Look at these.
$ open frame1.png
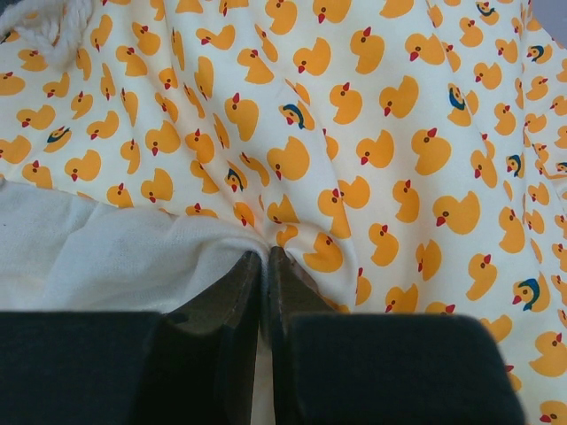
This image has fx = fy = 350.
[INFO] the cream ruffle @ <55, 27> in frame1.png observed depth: 17.4cm.
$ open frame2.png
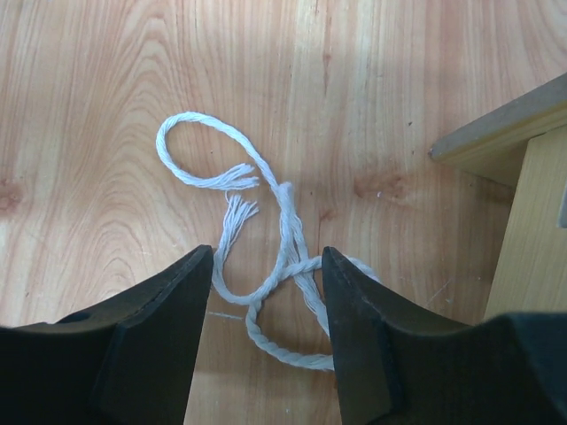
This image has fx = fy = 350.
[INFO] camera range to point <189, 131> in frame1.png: 15.8cm.
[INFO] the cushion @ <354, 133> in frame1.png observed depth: 15.4cm.
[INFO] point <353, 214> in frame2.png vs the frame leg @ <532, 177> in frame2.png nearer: The frame leg @ <532, 177> in frame2.png.
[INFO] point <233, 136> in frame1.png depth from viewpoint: 14.3cm.
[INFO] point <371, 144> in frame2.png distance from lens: 16.3cm.
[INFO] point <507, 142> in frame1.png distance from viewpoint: 18.0cm.
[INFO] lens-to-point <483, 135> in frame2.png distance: 12.7cm.
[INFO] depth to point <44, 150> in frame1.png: 16.8cm.
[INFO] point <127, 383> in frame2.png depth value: 6.8cm.
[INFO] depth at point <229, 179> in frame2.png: 15.5cm.
